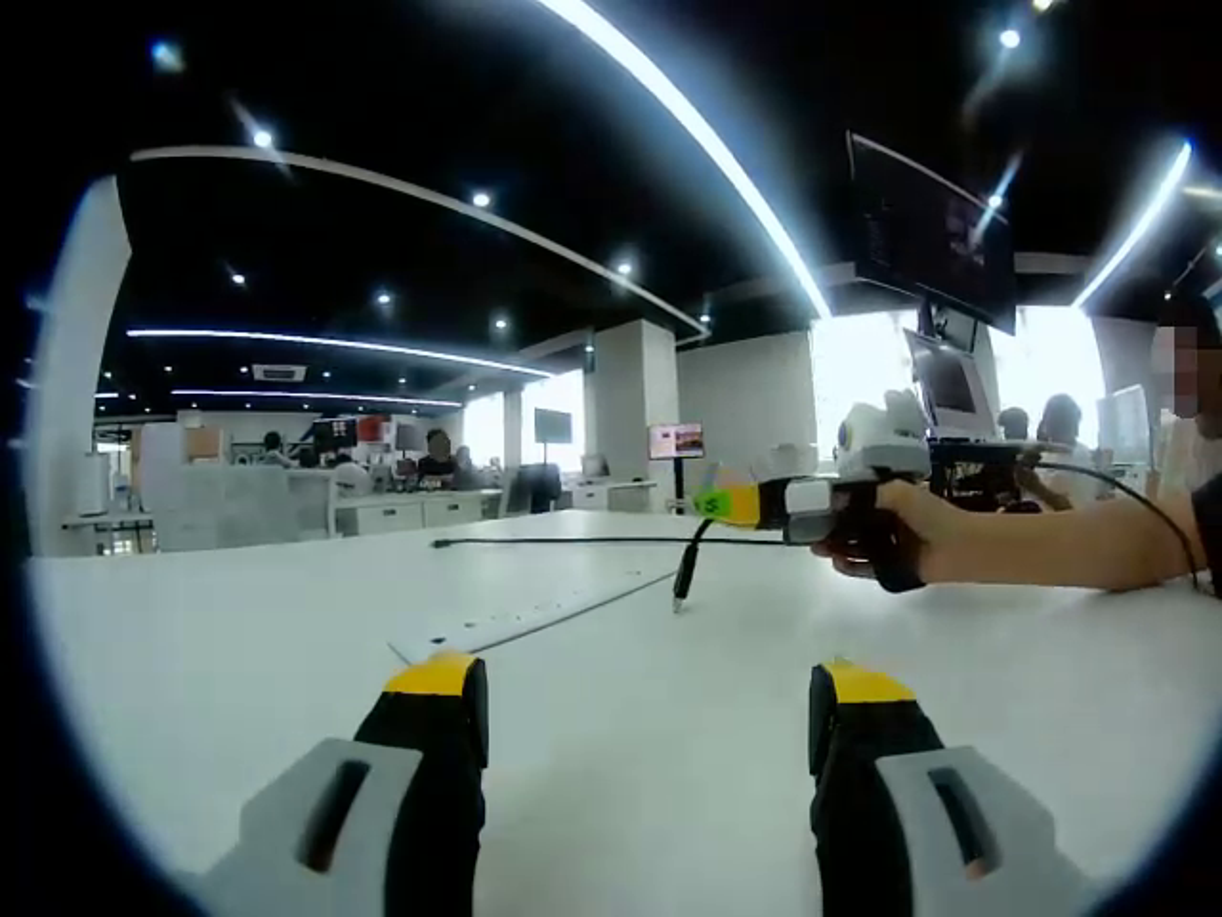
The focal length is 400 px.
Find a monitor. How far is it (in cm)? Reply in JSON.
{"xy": [673, 440], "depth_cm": 420.5}
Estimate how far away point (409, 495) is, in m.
2.008
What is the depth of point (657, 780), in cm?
11.8
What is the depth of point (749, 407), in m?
5.149
